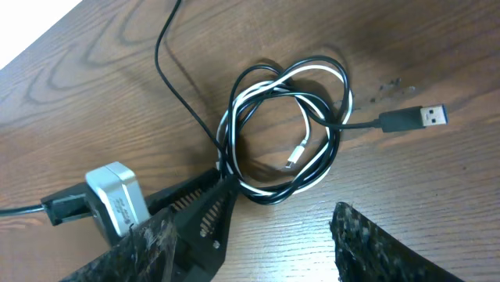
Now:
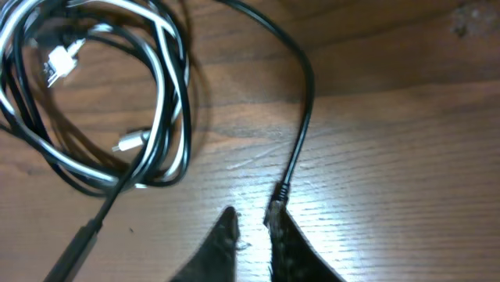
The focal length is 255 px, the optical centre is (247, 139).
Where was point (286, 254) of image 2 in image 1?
on the gripper
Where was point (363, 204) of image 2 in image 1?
[296, 212]
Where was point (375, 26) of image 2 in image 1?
[288, 118]
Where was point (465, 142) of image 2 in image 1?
[341, 174]
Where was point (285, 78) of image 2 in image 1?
[250, 145]
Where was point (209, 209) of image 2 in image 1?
hidden
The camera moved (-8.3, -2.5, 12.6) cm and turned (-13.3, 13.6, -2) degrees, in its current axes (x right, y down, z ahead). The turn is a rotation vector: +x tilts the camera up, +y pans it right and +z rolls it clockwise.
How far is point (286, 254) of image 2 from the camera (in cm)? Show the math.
Match in image 1: it moves with the camera, so can't triangulate
Depth by eye ≈ 6.4 cm
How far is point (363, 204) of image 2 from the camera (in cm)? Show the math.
Match in image 1: (296, 212)
Lens distortion: small
Corrected for the turn = (296, 212) rotated by (13.3, -13.6, 2) degrees = (233, 151)
Shift in x = 233 - 363 = -130 px
Pixels from centre = 233 - 247 = -14 px
Depth = (focal length · move right - pixels from centre · move ahead) / shift = (255 · (-8.3) - (-14) · 12.6) / (-130) = (-2116.5 - (-176.4)) / (-130) = -1940.1 / (-130) = 14.9 cm
